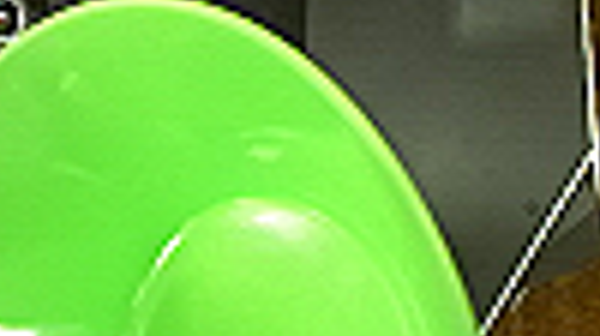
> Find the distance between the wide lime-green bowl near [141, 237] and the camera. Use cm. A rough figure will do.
Estimated at 19 centimetres.
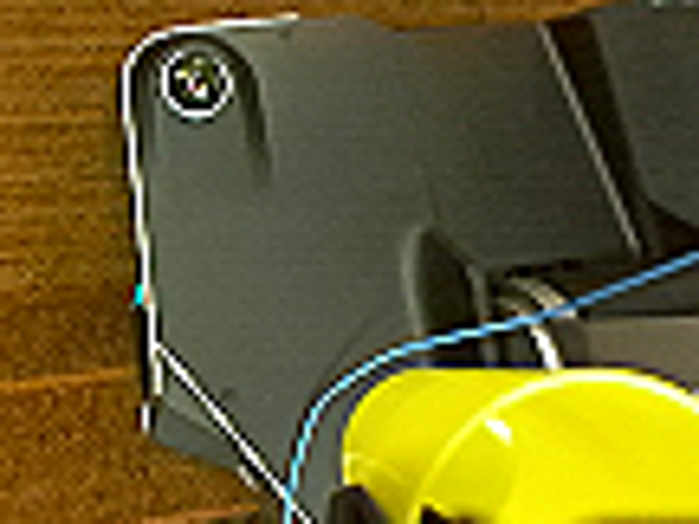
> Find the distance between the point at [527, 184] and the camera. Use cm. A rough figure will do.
Estimated at 54 centimetres.
